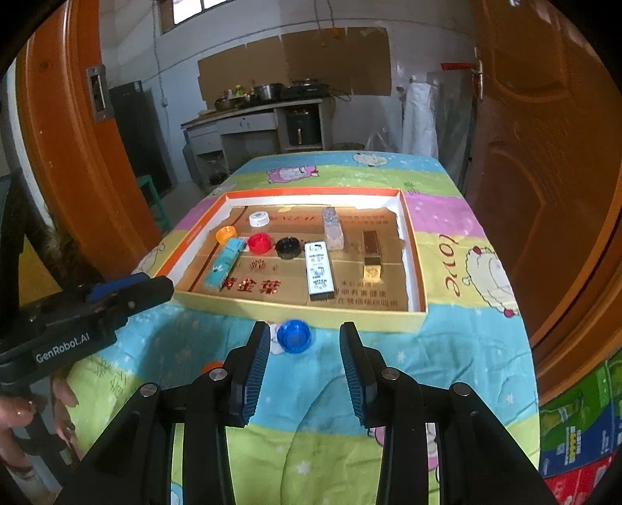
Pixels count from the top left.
### Can you tell how far the spot at pixel x=402, y=218 is from the camera, in metres? Return JSON.
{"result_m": 0.31}

### If I'm looking through this camera, how far away is the spot at pixel x=317, y=216, in metres? Return JSON.
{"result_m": 0.36}

### I'm trying to figure out if the spot at pixel x=242, y=371 or the spot at pixel x=245, y=127 is closer to the camera. Which? Return JSON.
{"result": "spot at pixel x=242, y=371"}

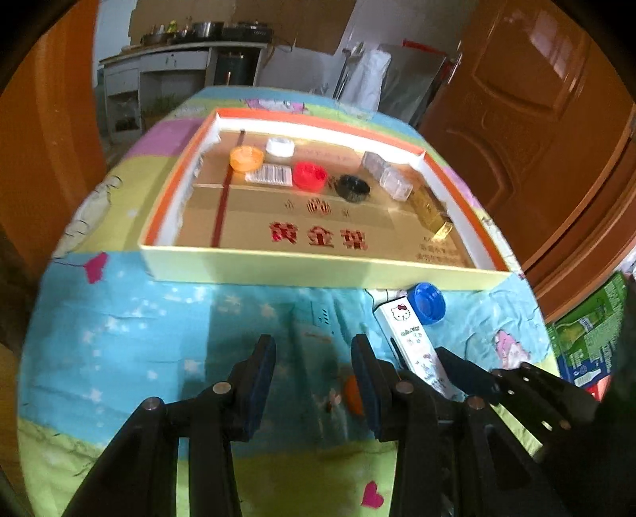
### Can you tell how far the spot at pixel x=288, y=161 is from the camera, in metres? Return JSON.
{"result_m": 0.23}

### If I'm looking through this camera, how far away is the spot at pixel x=368, y=248, in metres? Return JSON.
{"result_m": 0.19}

### I'm trying to figure out if the spot at pixel x=426, y=416 or the spot at pixel x=391, y=226 is closer to the camera. Which? Return JSON.
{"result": "spot at pixel x=426, y=416"}

